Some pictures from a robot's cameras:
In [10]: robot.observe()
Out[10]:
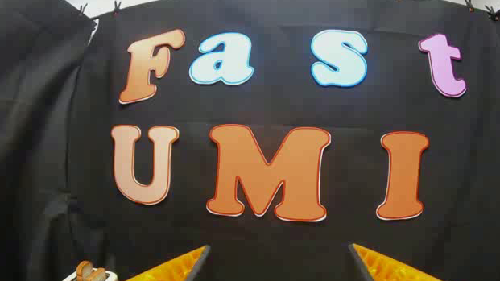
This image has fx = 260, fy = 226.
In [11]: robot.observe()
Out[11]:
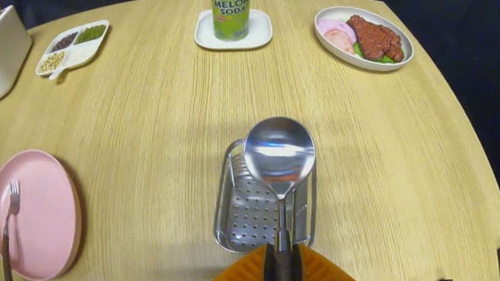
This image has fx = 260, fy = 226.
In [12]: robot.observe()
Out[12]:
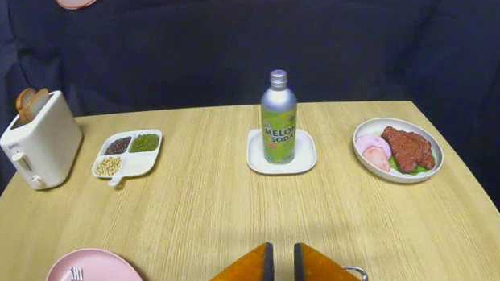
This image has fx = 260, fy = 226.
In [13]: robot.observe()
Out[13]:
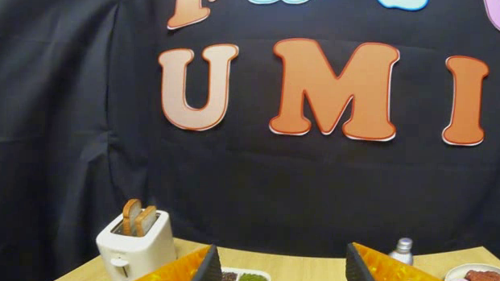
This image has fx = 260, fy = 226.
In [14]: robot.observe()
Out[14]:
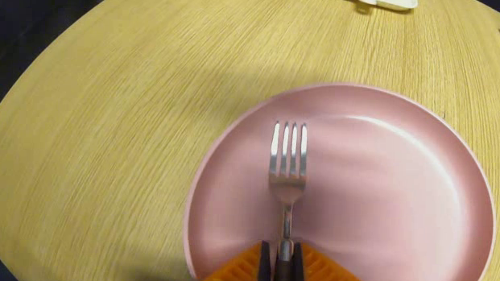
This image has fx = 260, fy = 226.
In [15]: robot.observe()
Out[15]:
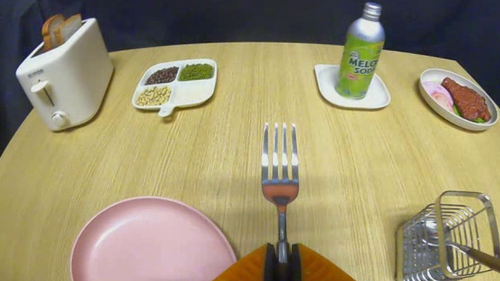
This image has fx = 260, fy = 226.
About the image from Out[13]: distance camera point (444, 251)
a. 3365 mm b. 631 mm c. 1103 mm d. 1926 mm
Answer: b
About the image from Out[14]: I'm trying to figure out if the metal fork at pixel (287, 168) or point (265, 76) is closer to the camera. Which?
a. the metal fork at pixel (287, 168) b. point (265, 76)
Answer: a
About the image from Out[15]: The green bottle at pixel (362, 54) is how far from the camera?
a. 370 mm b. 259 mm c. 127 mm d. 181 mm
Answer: a
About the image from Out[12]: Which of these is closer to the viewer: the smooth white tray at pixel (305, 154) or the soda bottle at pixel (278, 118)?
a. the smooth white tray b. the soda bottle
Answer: b
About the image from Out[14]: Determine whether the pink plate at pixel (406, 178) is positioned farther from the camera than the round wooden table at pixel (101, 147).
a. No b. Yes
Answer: a
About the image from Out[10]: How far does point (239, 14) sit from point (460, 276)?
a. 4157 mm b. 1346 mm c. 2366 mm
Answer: b
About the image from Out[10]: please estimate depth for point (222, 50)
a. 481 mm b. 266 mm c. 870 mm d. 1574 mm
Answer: c
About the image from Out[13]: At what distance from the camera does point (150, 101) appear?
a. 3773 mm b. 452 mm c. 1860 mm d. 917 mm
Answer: d
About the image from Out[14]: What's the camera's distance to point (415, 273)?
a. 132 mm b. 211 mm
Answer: a
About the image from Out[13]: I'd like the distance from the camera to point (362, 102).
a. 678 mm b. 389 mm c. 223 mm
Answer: a
